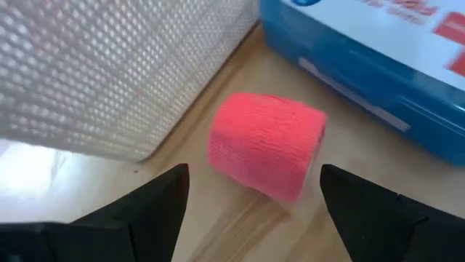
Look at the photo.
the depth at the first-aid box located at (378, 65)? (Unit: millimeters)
114 millimeters
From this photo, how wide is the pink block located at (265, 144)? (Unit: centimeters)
5.1 centimeters
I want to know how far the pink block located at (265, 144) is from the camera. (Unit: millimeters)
107 millimeters
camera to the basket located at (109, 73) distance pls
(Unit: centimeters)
10.7 centimeters
